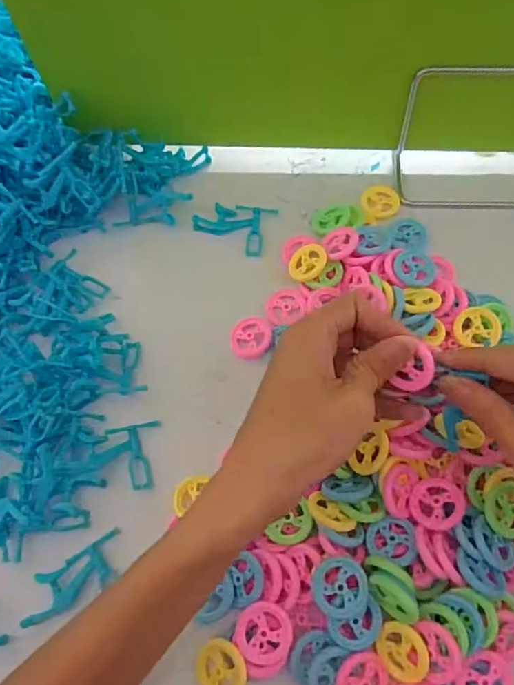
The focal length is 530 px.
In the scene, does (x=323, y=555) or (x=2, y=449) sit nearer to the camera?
(x=323, y=555)

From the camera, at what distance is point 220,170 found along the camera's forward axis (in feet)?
1.392

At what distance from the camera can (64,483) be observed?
1.067 ft

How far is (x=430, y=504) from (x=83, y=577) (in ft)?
0.668

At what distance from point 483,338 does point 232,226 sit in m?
0.199

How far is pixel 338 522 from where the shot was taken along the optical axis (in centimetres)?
29.9

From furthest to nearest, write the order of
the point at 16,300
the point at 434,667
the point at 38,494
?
1. the point at 16,300
2. the point at 38,494
3. the point at 434,667

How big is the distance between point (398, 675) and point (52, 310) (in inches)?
12.06

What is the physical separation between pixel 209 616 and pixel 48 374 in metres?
0.178

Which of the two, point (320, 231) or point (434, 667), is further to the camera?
point (320, 231)

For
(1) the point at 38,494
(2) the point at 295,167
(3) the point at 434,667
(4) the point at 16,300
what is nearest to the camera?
(3) the point at 434,667

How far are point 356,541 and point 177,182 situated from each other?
29.5 centimetres

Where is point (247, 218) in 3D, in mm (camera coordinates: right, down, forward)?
(-7, -96, 404)

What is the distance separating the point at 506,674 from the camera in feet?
0.887

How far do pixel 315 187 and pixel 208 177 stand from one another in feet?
0.282

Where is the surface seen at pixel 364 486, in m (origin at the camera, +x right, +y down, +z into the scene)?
(0.063, 0.083, 0.306)

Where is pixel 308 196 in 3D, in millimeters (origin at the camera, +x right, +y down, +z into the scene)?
(41, -116, 412)

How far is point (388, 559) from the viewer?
289mm

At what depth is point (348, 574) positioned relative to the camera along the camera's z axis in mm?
282

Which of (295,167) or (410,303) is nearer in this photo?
(410,303)

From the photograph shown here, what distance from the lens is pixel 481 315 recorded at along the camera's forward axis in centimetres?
34.3

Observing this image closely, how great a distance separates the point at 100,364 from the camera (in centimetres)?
34.9

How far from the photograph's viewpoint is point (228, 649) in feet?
0.930
